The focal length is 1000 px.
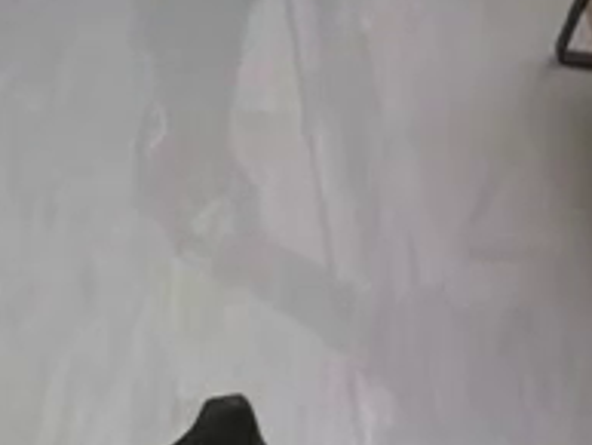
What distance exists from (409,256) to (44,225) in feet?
0.465

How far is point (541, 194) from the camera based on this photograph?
1.450 feet

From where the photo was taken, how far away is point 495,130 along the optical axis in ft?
1.526

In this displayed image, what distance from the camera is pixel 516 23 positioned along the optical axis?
51.9 cm

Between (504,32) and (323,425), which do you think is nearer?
(323,425)

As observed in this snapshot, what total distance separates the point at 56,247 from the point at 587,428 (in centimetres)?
21.2

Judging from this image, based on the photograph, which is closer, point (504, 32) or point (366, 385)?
point (366, 385)

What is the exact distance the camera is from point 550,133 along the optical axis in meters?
0.470

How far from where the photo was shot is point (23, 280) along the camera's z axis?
37.4 cm

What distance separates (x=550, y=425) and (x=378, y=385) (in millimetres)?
68

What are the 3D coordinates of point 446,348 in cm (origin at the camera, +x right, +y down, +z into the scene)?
(5.9, 4.9, 38.2)

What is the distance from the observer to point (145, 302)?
37.6cm

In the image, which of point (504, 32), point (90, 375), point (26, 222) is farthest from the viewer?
point (504, 32)

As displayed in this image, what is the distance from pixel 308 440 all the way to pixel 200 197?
114 mm

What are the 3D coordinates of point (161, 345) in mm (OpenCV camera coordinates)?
(-47, 44, 366)

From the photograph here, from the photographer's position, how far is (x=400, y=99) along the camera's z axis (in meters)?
0.467

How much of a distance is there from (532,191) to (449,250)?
2.24 inches

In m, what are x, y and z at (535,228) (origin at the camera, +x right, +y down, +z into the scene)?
(0.106, 0.003, 0.429)

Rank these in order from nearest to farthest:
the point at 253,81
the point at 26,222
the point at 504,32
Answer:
the point at 26,222 → the point at 253,81 → the point at 504,32

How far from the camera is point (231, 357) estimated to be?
14.44 inches

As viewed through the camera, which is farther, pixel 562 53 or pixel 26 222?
pixel 562 53

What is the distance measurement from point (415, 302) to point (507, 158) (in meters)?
0.100

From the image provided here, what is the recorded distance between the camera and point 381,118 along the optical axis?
0.457 m
